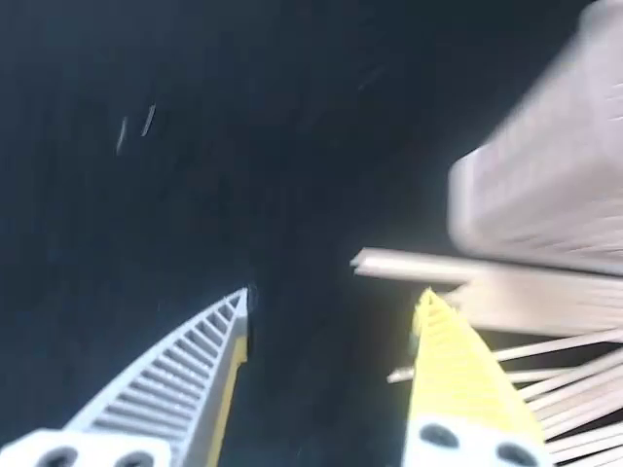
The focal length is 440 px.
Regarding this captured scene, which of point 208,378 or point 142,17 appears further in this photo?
point 142,17

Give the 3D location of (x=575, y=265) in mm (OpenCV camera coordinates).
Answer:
(163, 22, 263)

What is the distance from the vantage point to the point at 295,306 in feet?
0.86

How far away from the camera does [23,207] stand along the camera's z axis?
0.28 metres

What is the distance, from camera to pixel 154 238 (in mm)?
275

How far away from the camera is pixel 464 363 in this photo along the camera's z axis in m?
0.10

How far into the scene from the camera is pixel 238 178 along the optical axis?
0.929ft

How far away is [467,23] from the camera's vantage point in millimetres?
298

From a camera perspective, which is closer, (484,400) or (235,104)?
(484,400)

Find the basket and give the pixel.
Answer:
(555,175)

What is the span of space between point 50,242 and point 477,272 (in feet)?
0.86

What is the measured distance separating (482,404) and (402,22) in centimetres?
27.7

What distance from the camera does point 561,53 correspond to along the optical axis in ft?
0.96

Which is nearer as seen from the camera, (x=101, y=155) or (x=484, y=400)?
(x=484, y=400)

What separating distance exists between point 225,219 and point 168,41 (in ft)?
0.43

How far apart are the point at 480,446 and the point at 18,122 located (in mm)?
326

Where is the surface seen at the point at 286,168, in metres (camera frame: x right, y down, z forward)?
(-0.009, -0.038, 0.282)

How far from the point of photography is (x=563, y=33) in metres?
0.29
